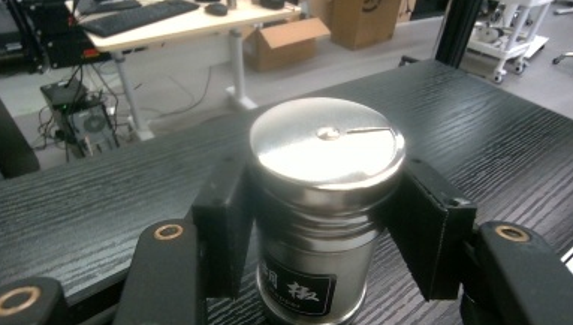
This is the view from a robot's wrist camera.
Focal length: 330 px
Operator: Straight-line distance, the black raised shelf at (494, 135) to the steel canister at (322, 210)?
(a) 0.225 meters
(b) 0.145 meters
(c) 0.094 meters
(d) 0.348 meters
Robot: (a)
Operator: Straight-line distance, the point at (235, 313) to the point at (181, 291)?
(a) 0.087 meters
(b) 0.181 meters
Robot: (a)
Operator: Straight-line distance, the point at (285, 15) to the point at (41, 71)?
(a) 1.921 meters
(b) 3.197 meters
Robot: (a)
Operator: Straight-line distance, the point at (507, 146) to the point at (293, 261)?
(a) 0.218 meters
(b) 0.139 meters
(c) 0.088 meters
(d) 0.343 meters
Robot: (a)
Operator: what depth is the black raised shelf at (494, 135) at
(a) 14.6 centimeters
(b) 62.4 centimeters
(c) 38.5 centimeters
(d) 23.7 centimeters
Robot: (d)
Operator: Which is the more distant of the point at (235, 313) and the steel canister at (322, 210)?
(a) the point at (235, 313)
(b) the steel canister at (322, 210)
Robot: (a)
